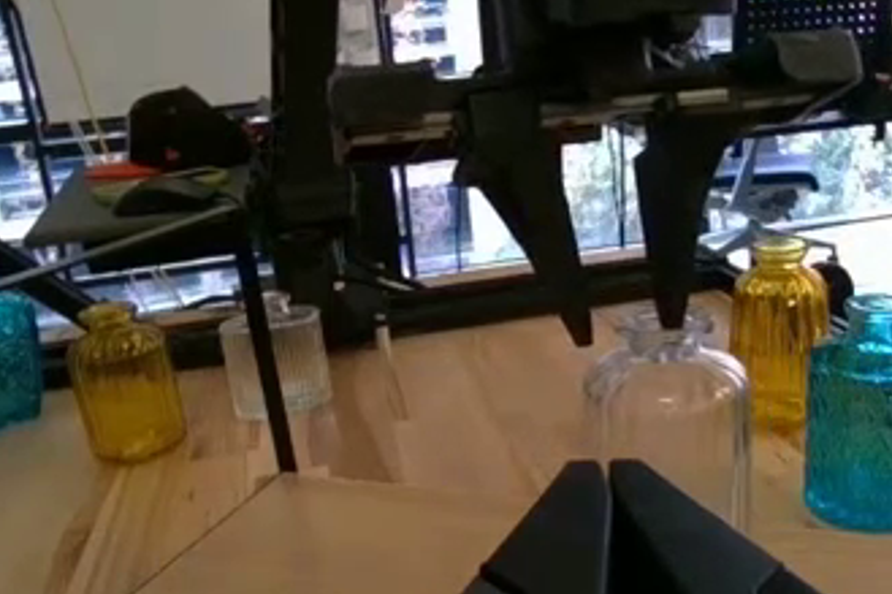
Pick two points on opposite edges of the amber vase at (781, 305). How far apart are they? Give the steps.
Physical size ~ 11.6 cm
Edge pixels: (771, 426), (787, 237)
Apparent size = sqrt((787 - 771)**2 + (426 - 237)**2) = 190 px
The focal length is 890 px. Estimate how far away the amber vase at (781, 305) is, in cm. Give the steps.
Distance from the camera = focal length * physical size / apparent size = 890 * 11.6 / 190 = 54.3 cm
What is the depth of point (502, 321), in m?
0.789
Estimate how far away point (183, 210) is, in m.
1.056
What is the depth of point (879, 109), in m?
2.527
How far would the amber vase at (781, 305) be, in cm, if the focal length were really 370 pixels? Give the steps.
Distance from the camera = focal length * physical size / apparent size = 370 * 11.6 / 190 = 22.6 cm
